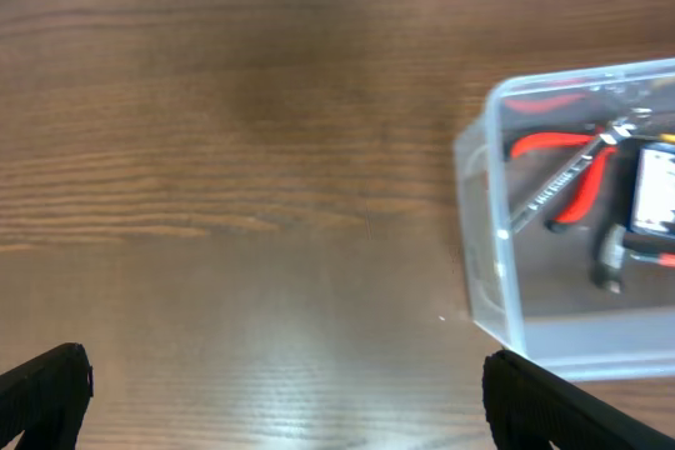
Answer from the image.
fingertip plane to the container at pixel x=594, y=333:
18.9 centimeters
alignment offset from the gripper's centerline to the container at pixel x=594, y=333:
25.4 centimeters to the right, then 15.4 centimeters down
